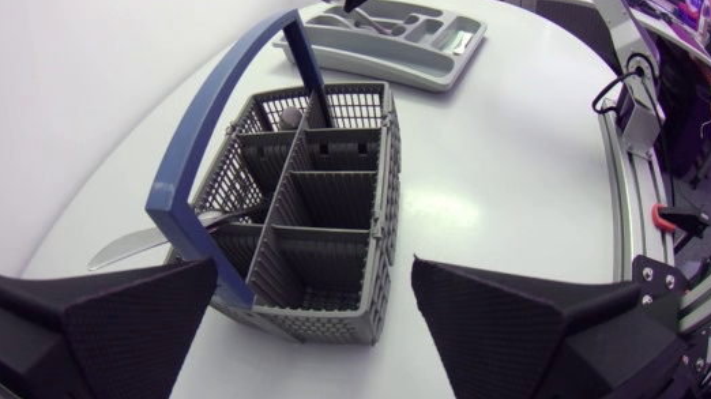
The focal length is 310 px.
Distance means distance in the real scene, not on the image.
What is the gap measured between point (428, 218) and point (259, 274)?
0.640 feet

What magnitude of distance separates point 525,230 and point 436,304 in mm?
258

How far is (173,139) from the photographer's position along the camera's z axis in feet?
0.395

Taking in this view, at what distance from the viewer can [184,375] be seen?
0.245 metres

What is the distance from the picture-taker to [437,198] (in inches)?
13.29

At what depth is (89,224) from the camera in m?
0.396

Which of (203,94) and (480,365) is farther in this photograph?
(203,94)

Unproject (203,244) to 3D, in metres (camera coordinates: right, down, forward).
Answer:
(-0.068, 0.021, 0.126)

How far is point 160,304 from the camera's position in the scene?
6.2 centimetres

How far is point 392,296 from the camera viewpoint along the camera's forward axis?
0.919ft

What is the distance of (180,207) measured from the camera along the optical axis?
11.0 cm

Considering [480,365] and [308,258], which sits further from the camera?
[308,258]

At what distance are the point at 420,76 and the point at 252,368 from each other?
426 millimetres

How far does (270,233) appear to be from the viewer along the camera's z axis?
0.688ft

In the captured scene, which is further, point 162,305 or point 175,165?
point 175,165

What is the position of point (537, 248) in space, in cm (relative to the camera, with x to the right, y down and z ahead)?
(19.2, 5.2, 28.2)

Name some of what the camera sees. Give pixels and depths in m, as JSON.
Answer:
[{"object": "knife blade", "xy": [149, 243], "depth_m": 0.158}]

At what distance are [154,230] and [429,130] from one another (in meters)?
0.350
